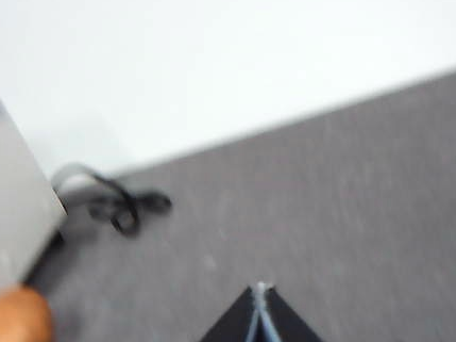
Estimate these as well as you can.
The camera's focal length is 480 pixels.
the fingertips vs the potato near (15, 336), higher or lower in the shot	Higher
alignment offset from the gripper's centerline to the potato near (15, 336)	Left 0.206 m, then down 0.174 m
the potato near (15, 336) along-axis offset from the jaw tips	0.220 m
